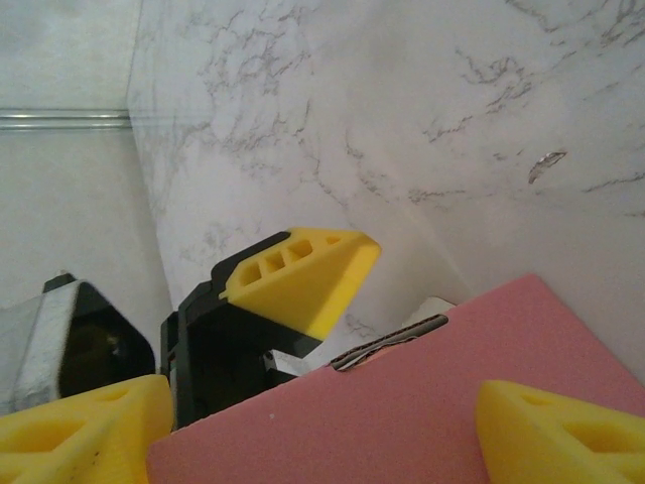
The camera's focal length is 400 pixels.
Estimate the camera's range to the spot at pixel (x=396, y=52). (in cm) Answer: around 17.5 cm
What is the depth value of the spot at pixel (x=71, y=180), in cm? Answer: around 73.5 cm
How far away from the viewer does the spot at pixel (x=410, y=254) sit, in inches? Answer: around 7.5 in
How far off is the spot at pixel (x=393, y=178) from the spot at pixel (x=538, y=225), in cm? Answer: around 7.2 cm
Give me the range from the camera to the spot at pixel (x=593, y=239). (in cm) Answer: around 12.2 cm
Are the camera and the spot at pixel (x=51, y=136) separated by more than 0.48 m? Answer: yes
